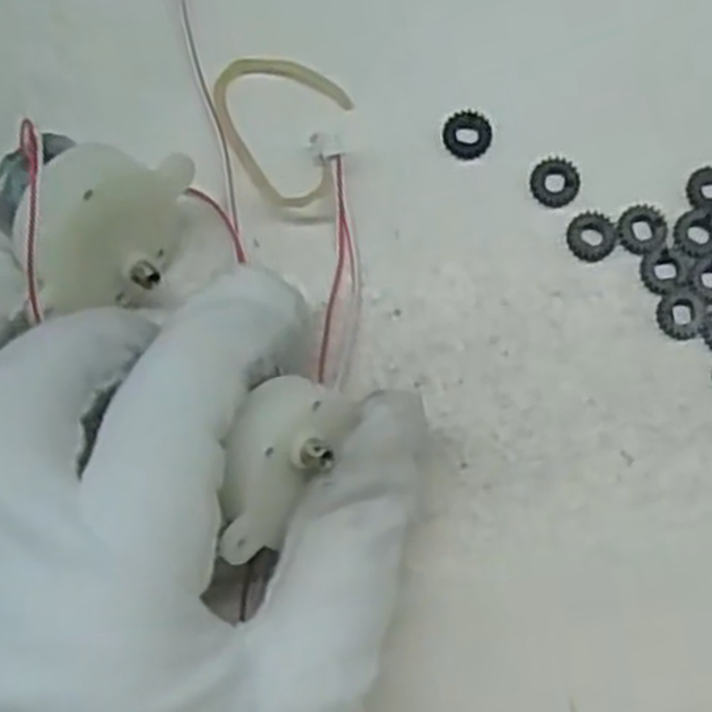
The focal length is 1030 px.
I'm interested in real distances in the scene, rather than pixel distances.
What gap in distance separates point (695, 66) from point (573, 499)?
0.329ft

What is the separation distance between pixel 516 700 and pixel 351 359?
0.080 metres

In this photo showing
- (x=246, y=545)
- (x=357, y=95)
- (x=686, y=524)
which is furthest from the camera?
(x=357, y=95)

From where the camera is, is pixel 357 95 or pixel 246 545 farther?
pixel 357 95

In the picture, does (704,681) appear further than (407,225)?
No

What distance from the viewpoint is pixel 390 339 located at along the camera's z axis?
0.739ft

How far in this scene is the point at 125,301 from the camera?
0.728 ft

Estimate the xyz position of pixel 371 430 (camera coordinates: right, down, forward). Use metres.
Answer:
(0.003, 0.014, 0.190)

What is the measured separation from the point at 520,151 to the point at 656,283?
4.1 cm

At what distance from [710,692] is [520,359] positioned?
8.0 centimetres

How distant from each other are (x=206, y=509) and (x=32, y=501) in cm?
2.9

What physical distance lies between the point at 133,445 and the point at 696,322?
122mm

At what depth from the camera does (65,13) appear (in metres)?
0.248

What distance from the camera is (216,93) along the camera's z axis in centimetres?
23.9

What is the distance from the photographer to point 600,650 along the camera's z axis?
206mm

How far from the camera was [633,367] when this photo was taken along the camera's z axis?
0.723ft

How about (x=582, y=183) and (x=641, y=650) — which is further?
(x=582, y=183)

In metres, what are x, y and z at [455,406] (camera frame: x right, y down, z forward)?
(0.021, 0.011, 0.220)

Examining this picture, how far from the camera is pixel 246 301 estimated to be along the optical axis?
0.657ft

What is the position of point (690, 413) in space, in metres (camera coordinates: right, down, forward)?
(0.071, 0.012, 0.217)

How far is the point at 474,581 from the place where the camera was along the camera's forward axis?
0.209m

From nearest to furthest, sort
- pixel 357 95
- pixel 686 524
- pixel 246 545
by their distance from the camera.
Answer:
1. pixel 246 545
2. pixel 686 524
3. pixel 357 95

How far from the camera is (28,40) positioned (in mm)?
247
